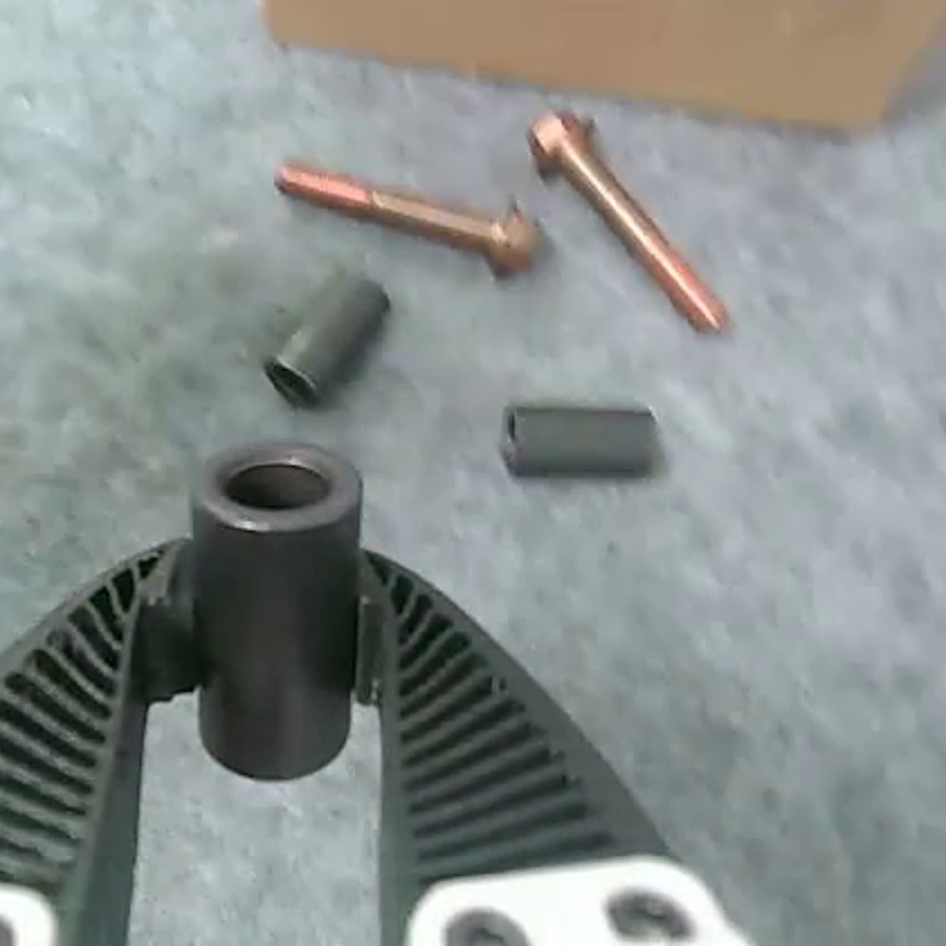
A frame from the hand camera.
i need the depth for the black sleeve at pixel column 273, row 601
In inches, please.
About 4.4 inches.
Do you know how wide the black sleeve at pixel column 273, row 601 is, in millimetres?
About 19 millimetres.
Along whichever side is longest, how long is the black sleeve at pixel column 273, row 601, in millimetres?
About 42 millimetres.
